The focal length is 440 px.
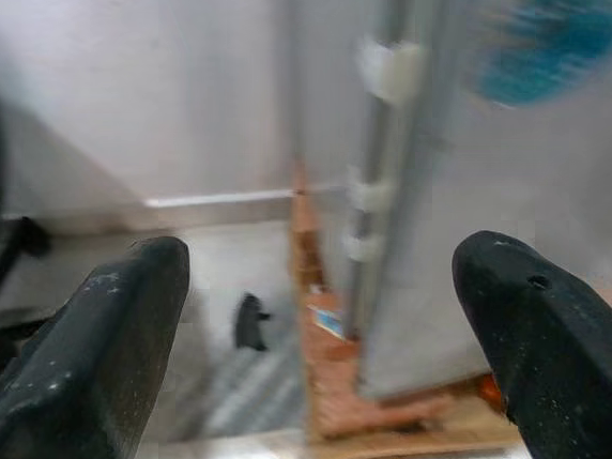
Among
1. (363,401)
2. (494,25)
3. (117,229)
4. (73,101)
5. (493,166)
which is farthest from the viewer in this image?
(117,229)

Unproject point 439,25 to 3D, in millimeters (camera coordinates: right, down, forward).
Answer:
(54, -84, 181)

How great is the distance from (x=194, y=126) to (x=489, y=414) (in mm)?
735

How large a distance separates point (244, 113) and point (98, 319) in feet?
2.63

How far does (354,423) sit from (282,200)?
0.49 m

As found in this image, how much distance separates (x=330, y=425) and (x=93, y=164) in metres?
0.65

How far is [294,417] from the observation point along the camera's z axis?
2.532 feet

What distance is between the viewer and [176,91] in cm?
78.2

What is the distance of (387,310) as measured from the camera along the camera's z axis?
382 millimetres

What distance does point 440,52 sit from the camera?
19.1cm

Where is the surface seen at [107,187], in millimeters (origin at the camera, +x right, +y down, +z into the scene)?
(-411, -86, 898)

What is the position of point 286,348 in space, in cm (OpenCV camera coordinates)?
(-3.9, 23.1, 84.6)

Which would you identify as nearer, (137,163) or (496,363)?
(496,363)

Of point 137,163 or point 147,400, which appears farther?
point 137,163

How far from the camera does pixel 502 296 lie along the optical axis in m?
0.08

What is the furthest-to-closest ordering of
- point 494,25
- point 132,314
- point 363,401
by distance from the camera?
point 363,401 → point 494,25 → point 132,314

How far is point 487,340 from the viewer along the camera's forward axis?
90 mm

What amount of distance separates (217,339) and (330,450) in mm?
300

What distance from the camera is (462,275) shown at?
0.317 feet

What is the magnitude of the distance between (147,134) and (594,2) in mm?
773

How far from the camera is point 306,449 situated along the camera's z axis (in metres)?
0.74

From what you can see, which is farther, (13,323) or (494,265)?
(13,323)

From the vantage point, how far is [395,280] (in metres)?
0.35
